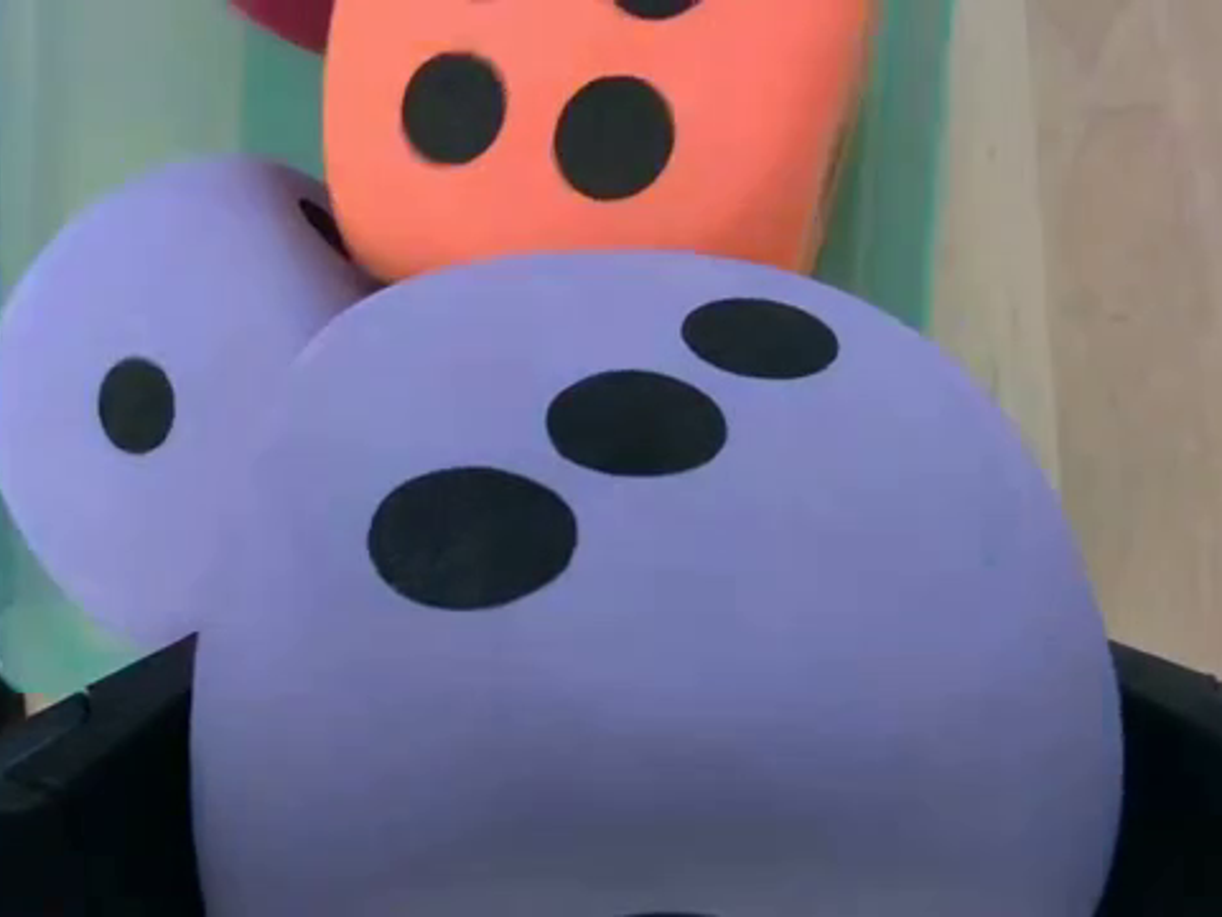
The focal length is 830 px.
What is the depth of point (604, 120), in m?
0.11
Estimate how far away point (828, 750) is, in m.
0.06
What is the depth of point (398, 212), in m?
0.12
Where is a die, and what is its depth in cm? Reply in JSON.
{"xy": [189, 281], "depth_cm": 12.8}
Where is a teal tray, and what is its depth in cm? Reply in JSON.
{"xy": [138, 85], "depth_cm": 21.9}
